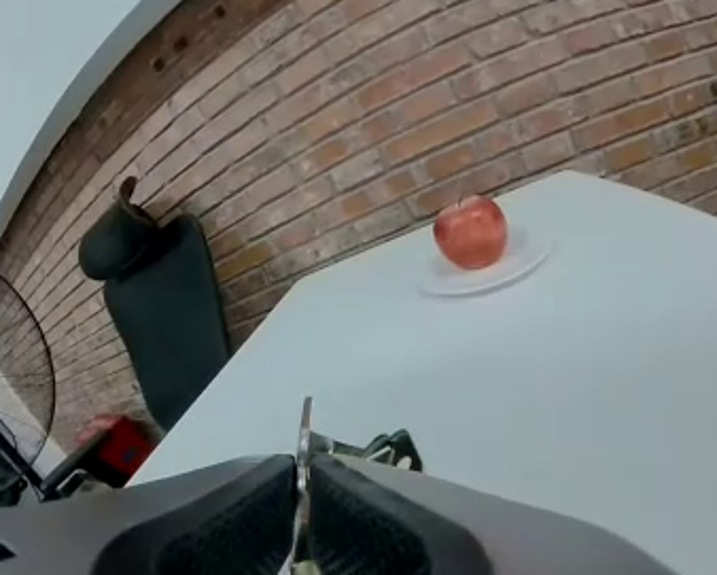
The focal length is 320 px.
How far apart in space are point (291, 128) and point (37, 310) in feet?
4.845

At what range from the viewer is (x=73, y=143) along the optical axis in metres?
0.705

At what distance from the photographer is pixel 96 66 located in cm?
51.7

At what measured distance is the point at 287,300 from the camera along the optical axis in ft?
2.101

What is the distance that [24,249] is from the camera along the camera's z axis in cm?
91.0

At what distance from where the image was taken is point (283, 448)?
0.779ft

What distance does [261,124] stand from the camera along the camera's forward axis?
63.8 centimetres

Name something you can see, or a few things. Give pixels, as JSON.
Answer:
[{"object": "knife", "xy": [302, 478]}]

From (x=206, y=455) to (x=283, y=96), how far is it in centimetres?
66.5

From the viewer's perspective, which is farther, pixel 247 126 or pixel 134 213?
pixel 247 126

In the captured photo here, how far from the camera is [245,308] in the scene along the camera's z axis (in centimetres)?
83.1

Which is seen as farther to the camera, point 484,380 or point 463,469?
point 484,380

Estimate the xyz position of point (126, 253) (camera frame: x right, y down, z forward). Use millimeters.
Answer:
(-570, -93, 668)

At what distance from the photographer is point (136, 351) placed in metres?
0.783

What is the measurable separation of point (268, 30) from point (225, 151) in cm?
28.1

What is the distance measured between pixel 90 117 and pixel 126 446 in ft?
4.028

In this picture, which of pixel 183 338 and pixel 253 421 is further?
pixel 183 338

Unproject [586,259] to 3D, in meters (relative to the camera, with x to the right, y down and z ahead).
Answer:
(0.222, -0.028, 0.289)
